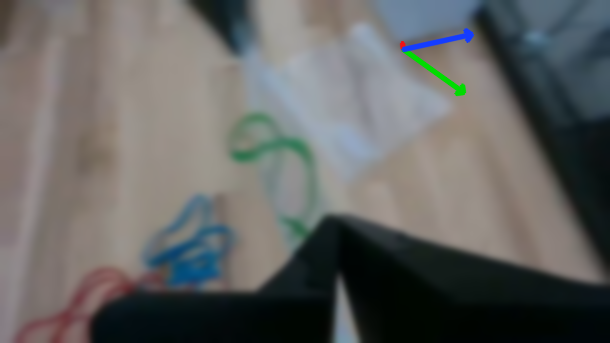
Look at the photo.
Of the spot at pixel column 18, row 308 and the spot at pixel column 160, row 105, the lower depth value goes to the spot at pixel column 18, row 308.
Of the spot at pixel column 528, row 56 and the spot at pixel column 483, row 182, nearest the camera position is the spot at pixel column 483, row 182.
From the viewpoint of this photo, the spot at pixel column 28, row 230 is 11 inches away.
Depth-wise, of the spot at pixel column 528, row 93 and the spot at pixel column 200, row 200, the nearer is the spot at pixel column 200, row 200.
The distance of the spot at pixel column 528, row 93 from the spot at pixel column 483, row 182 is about 5 inches.
